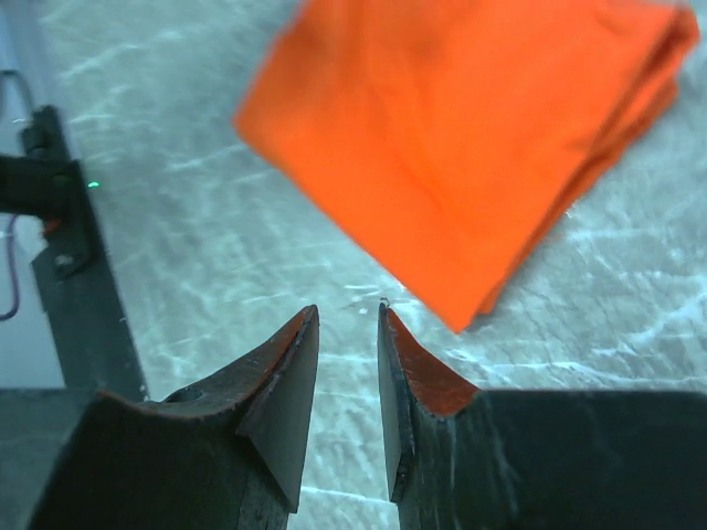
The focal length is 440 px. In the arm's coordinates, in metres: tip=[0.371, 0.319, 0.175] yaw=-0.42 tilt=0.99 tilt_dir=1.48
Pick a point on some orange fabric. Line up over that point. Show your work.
Orange fabric: at (443, 126)
Spot straight below the gripper: (448, 299)
Offset right in the image ≈ -0.002 m
Offset up in the image ≈ 0.108 m
Image right, in the arm's axes = (cos(yaw), sin(yaw)) = (cos(-0.42), sin(-0.42)) = (0.913, -0.408)
Image up, in the arm's axes = (-sin(yaw), cos(yaw)) = (0.408, 0.913)
Move = offset right × image right + offset up × image up = -0.002 × (0.913, -0.408) + 0.108 × (0.408, 0.913) = (0.042, 0.099) m
New position = tip + move = (0.371, 0.319) + (0.042, 0.099) = (0.413, 0.418) m
Distance to move = √(0.042² + 0.099²) = 0.108 m
Lined up before moving (within 0.02 m)? 0.108 ≥ 0.02, so no
